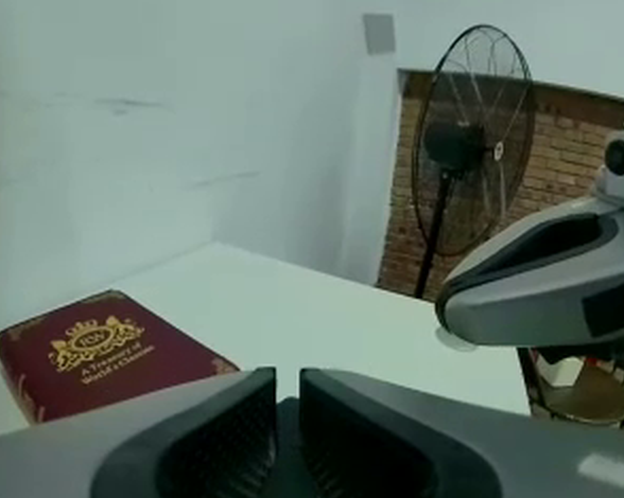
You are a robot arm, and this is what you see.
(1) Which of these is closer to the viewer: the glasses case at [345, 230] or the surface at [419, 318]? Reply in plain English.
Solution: I can't see the glasses case here.
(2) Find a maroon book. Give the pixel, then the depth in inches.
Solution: [109, 346], 10.5 in
